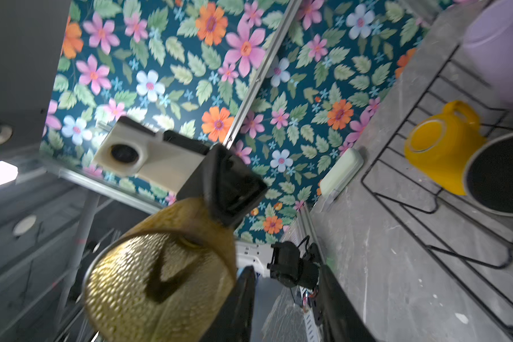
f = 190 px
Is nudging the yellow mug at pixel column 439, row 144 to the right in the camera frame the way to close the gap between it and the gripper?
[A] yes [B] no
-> B
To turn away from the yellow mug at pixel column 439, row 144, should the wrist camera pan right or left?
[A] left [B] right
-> A
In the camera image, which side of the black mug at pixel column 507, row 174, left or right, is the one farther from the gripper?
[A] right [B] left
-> A
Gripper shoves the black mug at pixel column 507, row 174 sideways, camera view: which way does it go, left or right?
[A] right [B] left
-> A
